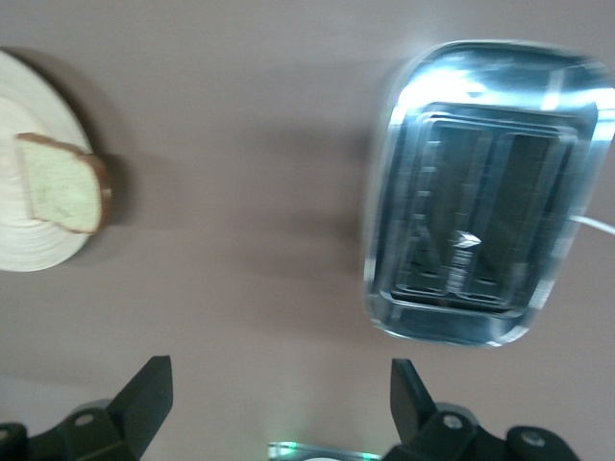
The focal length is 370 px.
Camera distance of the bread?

46.2 cm.

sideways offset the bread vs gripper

Left: 29.4 cm.

